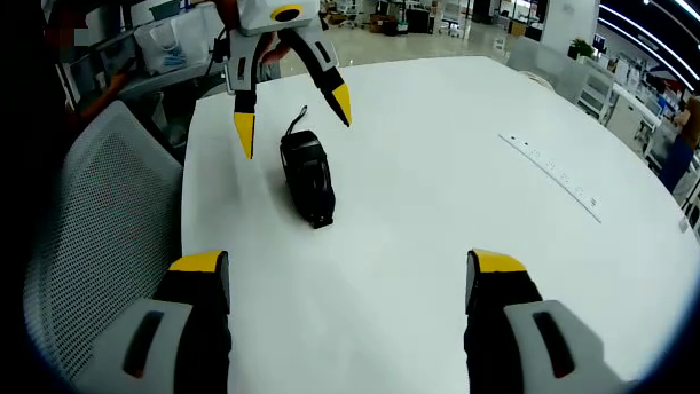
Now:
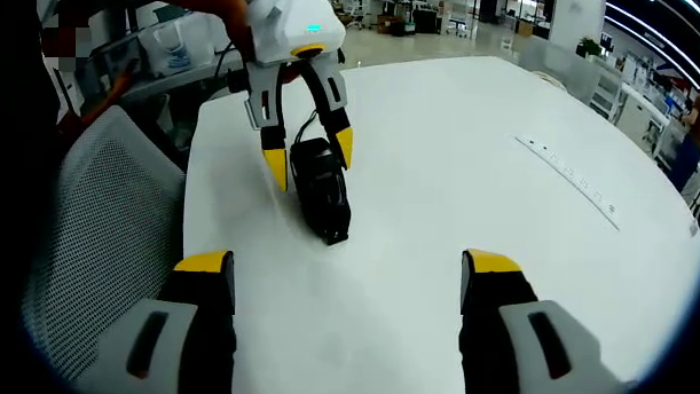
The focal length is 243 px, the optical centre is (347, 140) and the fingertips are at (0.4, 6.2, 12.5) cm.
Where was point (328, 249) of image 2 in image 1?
[315, 234]
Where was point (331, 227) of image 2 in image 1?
[317, 212]
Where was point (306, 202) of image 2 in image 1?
[294, 188]
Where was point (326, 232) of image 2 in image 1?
[312, 216]
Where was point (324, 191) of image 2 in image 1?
[310, 177]
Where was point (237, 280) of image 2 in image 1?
[233, 279]
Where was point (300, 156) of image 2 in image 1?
[289, 146]
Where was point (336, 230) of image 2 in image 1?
[322, 215]
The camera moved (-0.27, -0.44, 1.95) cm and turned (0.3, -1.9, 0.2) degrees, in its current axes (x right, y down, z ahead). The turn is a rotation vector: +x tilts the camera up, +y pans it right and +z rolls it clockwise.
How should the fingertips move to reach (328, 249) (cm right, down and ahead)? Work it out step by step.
Match in image 1: (315, 234)
Lens distortion: too large to triangulate
Depth by eye ≈ 23.6 cm
Right of the camera ≈ -2.0 cm
Down from the camera ≈ 11.4 cm
From the fingertips = (right, down, depth) - fingertips = (-2.0, 11.4, 23.6) - (0.4, 6.2, 12.5) = (-2.4, 5.2, 11.1) cm
Would the fingertips close on that exact spot? no
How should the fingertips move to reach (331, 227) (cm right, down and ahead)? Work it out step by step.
Match in image 1: (317, 212)
Lens distortion: too large to triangulate
Depth by eye ≈ 23.5 cm
Right of the camera ≈ -1.6 cm
Down from the camera ≈ 8.8 cm
From the fingertips = (right, down, depth) - fingertips = (-1.6, 8.8, 23.5) - (0.4, 6.2, 12.5) = (-2.0, 2.6, 11.0) cm
Would the fingertips close on that exact spot? no
